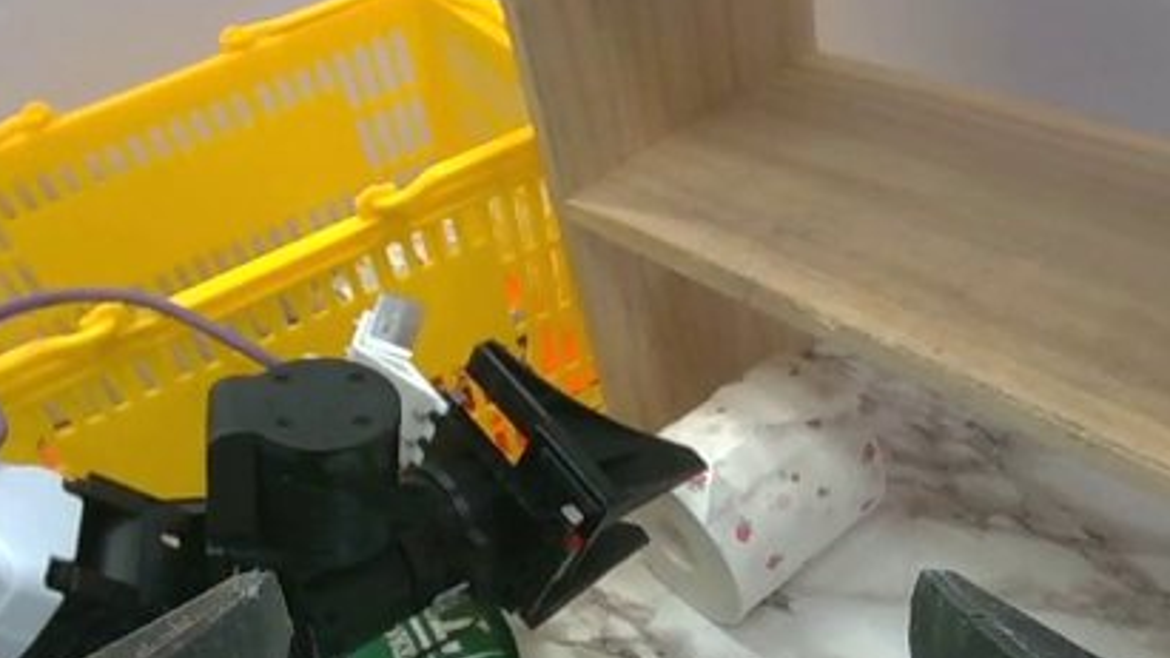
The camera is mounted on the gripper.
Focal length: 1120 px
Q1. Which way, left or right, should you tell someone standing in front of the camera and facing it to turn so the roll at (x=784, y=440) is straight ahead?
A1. Left

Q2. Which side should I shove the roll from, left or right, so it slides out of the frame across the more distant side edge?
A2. Right

